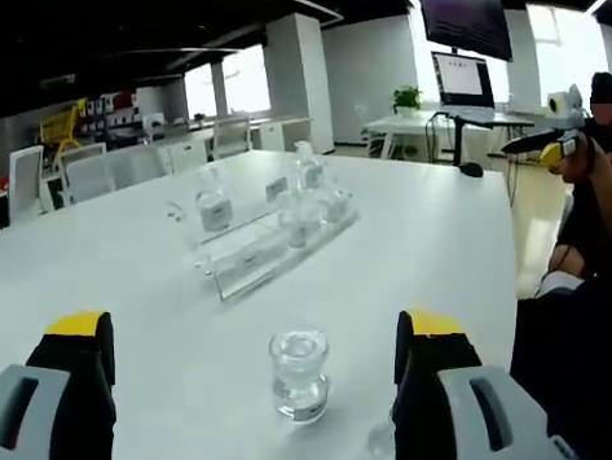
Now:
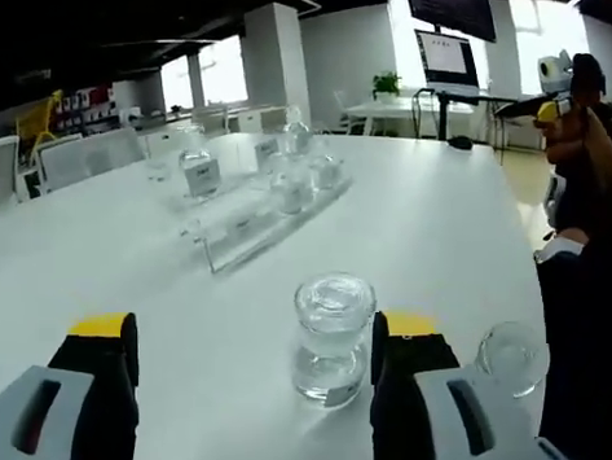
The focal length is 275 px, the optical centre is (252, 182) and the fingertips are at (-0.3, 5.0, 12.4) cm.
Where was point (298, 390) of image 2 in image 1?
[278, 407]
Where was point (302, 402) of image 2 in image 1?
[279, 417]
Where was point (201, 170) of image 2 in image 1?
[215, 210]
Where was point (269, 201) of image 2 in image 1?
[277, 236]
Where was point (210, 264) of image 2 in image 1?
[219, 292]
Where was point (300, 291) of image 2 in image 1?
[273, 341]
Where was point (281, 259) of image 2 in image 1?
[283, 291]
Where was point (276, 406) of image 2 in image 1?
[261, 421]
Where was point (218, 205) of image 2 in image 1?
[228, 241]
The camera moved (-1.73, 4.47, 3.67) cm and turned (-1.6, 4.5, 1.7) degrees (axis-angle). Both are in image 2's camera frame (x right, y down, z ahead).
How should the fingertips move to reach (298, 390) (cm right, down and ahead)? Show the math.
Match in image 1: (278, 407)
Lens distortion: significant, but it mostly cancels in the depth
With the camera's turn undone = (278, 407) rotated by (1.6, -4.5, -1.7) degrees = (262, 393)
Disparity in x = 262 - 298 = -36 px
Pixels from centre = 262 - 252 = 10 px
Depth = (focal length * move right - pixels from centre * move ahead) / disparity = (275 * (-1.73) - 10 * 3.67) / (-36) = (-475.75 - 36.7) / (-36) = -512.45 / (-36) = 14.2 cm
Right of the camera ≈ 3.0 cm
Down from the camera ≈ 13.8 cm
From the fingertips = (right, down, depth) - fingertips = (3.0, 13.8, 14.2) - (-0.3, 5.0, 12.4) = (3.3, 8.8, 1.8) cm
Is that point where the fingertips would close? no
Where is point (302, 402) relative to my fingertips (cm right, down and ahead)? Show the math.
Match in image 1: (279, 417)
Lens distortion: significant, but it mostly cancels in the depth
With the camera's turn undone = (279, 417) rotated by (1.6, -4.5, -1.7) degrees = (264, 402)
Disparity in x = 264 - 302 = -38 px
Pixels from centre = 264 - 252 = 12 px
Depth = (focal length * move right - pixels from centre * move ahead) / disparity = (275 * (-1.73) - 12 * 3.67) / (-38) = (-475.75 - 44.04) / (-38) = -519.79 / (-38) = 13.7 cm
Right of the camera ≈ 3.3 cm
Down from the camera ≈ 14.6 cm
From the fingertips = (right, down, depth) - fingertips = (3.3, 14.6, 13.7) - (-0.3, 5.0, 12.4) = (3.6, 9.6, 1.3) cm
Is that point where the fingertips would close? no
